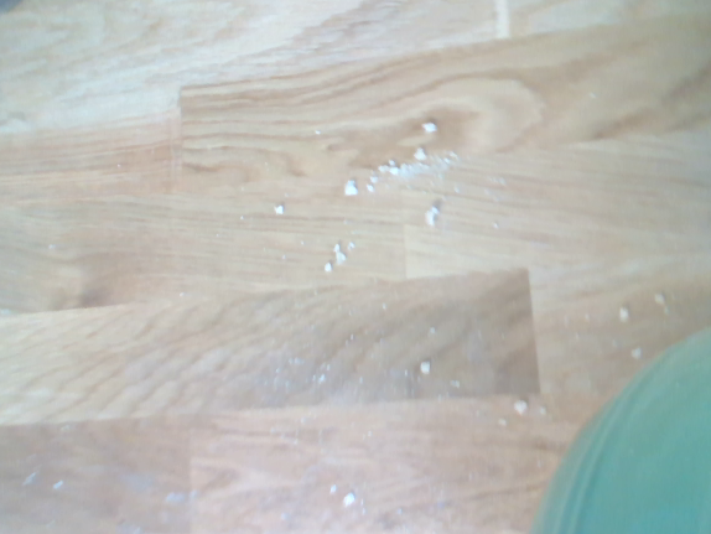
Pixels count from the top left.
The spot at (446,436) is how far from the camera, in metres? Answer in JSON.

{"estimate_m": 0.302}

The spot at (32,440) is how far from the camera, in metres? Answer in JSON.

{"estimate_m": 0.339}

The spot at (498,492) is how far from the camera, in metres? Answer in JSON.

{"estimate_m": 0.295}

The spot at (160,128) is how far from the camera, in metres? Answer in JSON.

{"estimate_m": 0.352}

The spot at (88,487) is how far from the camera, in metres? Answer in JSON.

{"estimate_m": 0.330}

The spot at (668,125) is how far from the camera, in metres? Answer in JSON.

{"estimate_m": 0.306}

